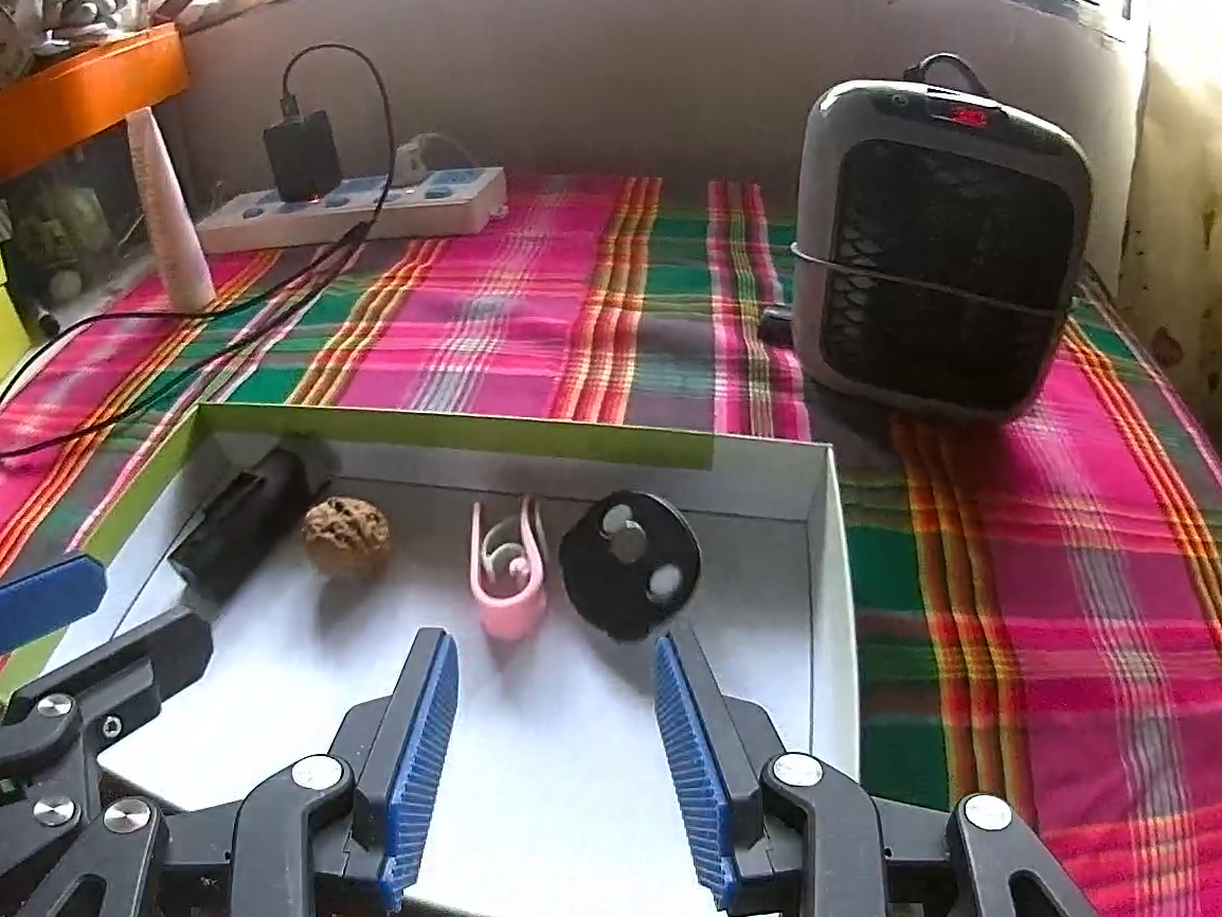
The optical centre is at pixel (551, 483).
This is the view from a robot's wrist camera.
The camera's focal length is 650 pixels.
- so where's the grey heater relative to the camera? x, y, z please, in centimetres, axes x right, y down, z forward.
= (14.1, -8.4, 19.3)
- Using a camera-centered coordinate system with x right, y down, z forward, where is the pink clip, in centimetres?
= (-1.2, 2.5, 19.6)
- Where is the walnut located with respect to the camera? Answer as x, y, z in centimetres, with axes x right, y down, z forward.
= (-6.5, 1.3, 20.1)
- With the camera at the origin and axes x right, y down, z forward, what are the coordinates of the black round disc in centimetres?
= (2.3, 2.3, 18.2)
